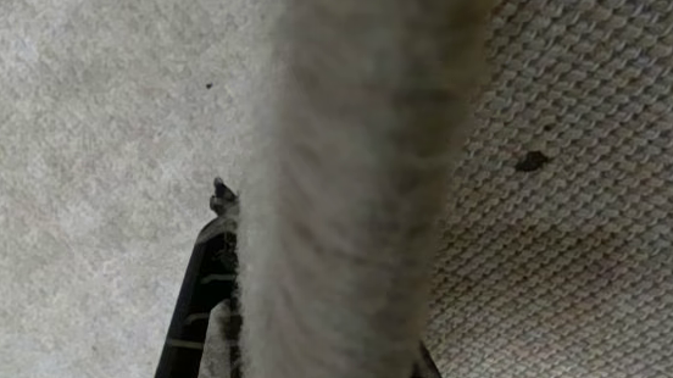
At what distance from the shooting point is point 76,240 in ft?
1.079

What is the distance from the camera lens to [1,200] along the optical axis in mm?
318

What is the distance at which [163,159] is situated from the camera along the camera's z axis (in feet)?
0.981

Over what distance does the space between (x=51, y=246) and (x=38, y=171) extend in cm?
4.2

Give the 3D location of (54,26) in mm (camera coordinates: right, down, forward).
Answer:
(-97, -56, 267)

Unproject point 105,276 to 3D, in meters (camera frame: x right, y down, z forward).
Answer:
(-0.103, 0.038, 0.342)

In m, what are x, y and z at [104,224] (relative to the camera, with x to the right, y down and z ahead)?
(-0.097, 0.014, 0.322)

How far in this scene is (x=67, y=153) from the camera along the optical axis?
30.0cm

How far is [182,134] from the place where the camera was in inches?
11.46

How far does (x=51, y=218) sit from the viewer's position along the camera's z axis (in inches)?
12.68

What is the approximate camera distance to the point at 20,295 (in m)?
0.355

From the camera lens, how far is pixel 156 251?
12.99 inches

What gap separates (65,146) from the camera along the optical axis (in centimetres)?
29.9
